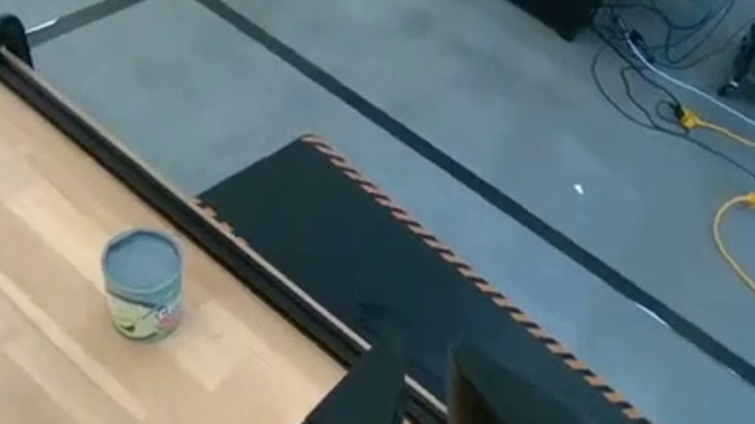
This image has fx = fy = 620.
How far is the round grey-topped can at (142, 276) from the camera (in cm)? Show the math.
True size ≈ 9.7 cm
Opposite edges: (142, 230), (142, 340)
Apparent size = 340 - 230 = 110 px
Distance from the camera = focal length · true size / apparent size = 620 · 9.7 / 110 = 54.7 cm
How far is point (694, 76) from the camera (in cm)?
273.1
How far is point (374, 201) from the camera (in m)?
1.835
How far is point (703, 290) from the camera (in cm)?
200.5
